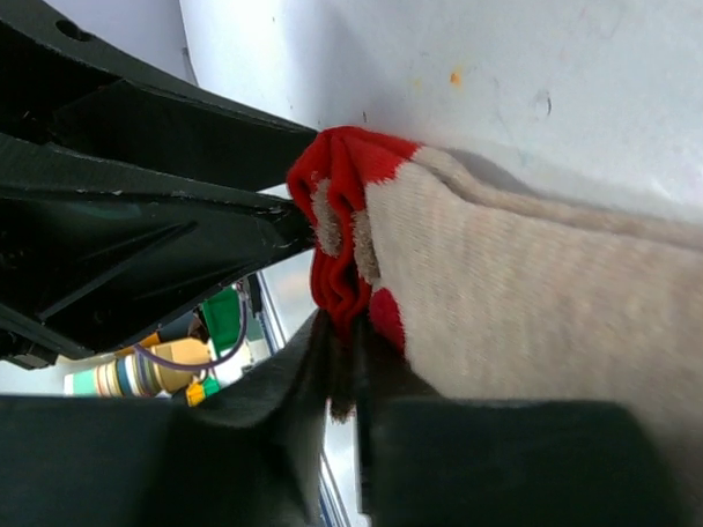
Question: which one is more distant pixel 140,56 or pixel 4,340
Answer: Pixel 140,56

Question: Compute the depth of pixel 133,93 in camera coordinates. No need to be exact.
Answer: 13 cm

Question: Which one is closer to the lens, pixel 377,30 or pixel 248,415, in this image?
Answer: Pixel 248,415

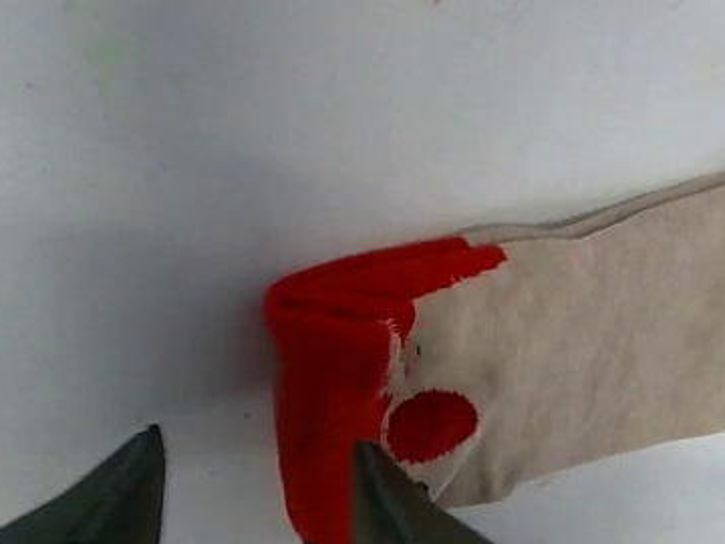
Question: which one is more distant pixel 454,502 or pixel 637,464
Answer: Pixel 637,464

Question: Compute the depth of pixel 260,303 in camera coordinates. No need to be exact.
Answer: 17 cm

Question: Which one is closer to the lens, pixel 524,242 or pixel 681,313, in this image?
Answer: Pixel 524,242

